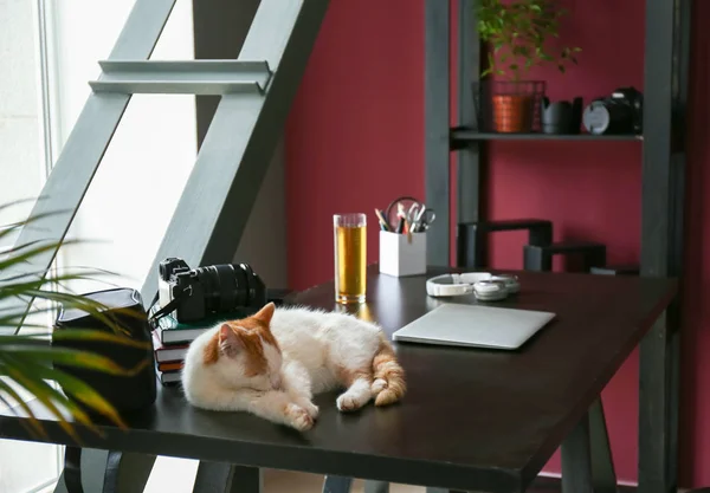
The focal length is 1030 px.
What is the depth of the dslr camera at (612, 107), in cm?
327.1
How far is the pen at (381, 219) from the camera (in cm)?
262.3
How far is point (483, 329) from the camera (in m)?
1.899
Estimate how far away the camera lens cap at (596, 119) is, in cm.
327.3
